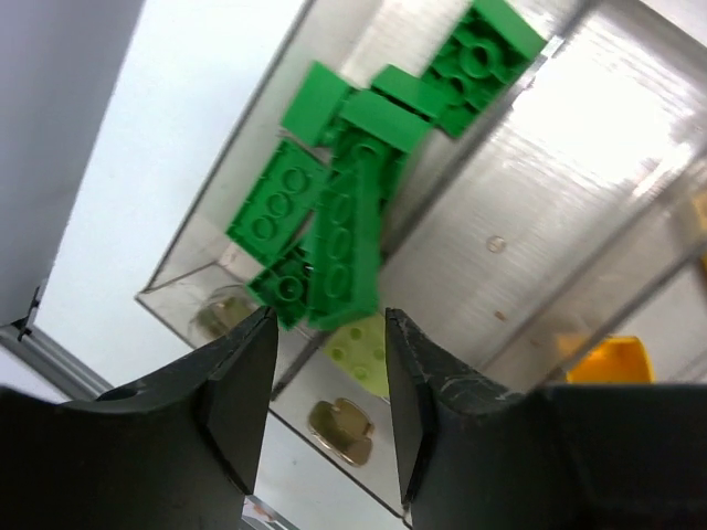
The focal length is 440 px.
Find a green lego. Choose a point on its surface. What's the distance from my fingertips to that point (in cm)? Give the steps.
Where the fingertips would meet: at (329, 318), depth ≈ 14.9 cm
Green lego: at (283, 195), depth ≈ 22.4 cm
Forward = object depth − fingertip depth = 22.4 − 14.9 = 7.5 cm
Right of the fingertips ≈ -2.7 cm
Down from the fingertips ≈ -5.5 cm
Total distance = √(forward² + right² + down²) = √(7.5² + (-2.7)² + (-5.5)²) = 9.7 cm
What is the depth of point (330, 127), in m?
0.190
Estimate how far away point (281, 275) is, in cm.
22.3
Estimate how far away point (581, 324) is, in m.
0.214
